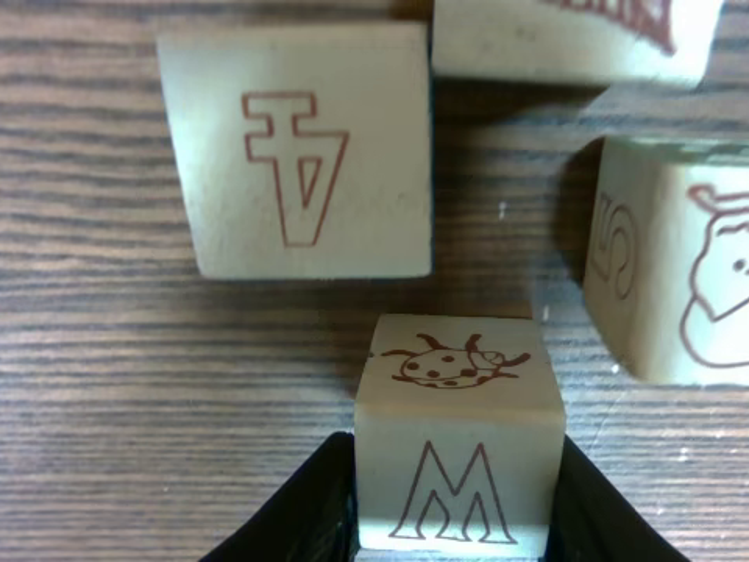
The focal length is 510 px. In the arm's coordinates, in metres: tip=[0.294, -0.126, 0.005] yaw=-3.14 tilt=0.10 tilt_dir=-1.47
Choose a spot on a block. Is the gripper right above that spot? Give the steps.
Block: pixel (298, 99)
Going straight down, the gripper lands at: (432, 462)
Gap right in the picture ≈ -0.015 m
Gap up in the picture ≈ 0.064 m
Picture right, in the arm's axes = (cos(yaw), sin(yaw)) = (cos(-3.14), sin(-3.14)) = (-1.000, -0.002)
Picture up, in the arm's axes = (-sin(yaw), cos(yaw)) = (0.002, -1.000)
Move = gap right × picture right + gap up × picture up = -0.015 × (-1.000, -0.002) + 0.064 × (0.002, -1.000) = (0.015, -0.064) m
New position = tip + move = (0.294, -0.126) + (0.015, -0.064) = (0.309, -0.190) m
Distance to move = √(0.015² + (-0.064)²) = 0.066 m
Lined up (within 0.02 m)? 0.066 ≥ 0.02, so no
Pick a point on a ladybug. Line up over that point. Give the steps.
Ladybug: pixel (443, 367)
Going straight down, the gripper lands at: (432, 462)
Gap right in the picture ≈ 0.002 m
Gap up in the picture ≈ 0.023 m
Picture right, in the arm's axes = (cos(yaw), sin(yaw)) = (cos(-3.14), sin(-3.14)) = (-1.000, -0.002)
Picture up, in the arm's axes = (-sin(yaw), cos(yaw)) = (0.002, -1.000)
Move = gap right × picture right + gap up × picture up = 0.002 × (-1.000, -0.002) + 0.023 × (0.002, -1.000) = (-0.002, -0.023) m
New position = tip + move = (0.294, -0.126) + (-0.002, -0.023) = (0.292, -0.149) m
Distance to move = √((-0.002)² + (-0.023)²) = 0.023 m
Lined up to begin with (within 0.02 m)? 0.023 ≥ 0.02, so no
